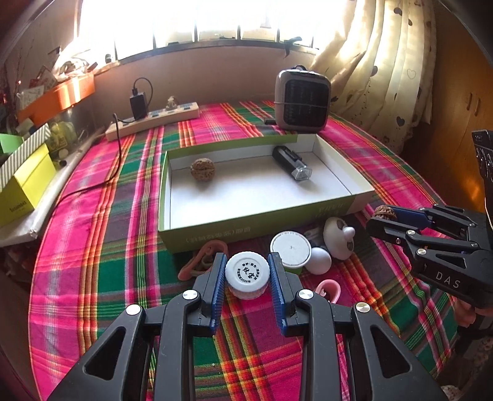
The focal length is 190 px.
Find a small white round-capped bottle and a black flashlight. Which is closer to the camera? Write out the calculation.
Small white round-capped bottle: pixel (247, 274), depth ≈ 10.6 cm
Black flashlight: pixel (291, 163), depth ≈ 24.7 cm
Compare the depths: 10.6 < 24.7
Answer: small white round-capped bottle
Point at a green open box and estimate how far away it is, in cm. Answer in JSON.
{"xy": [216, 234], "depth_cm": 16.5}
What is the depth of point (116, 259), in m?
0.164
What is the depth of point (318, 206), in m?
0.180
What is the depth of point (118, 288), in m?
0.143
